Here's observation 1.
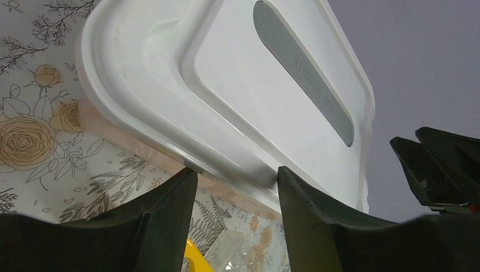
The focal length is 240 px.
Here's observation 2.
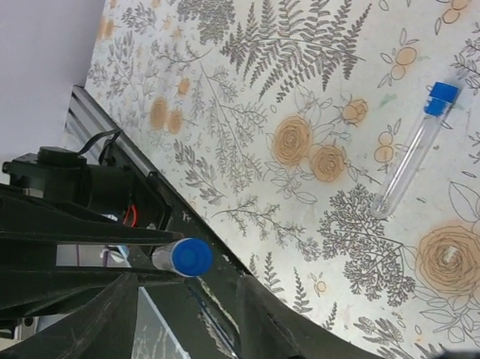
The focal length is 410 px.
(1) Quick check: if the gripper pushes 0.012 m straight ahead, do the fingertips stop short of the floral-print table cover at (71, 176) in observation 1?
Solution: Yes
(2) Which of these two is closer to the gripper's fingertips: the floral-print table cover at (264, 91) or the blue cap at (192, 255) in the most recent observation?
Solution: The blue cap
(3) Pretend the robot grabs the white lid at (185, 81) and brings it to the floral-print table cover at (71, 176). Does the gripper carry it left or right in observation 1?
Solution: Left
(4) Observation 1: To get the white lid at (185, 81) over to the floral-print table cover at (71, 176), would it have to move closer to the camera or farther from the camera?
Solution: Farther
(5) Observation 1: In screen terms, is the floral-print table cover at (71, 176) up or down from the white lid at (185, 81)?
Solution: Down
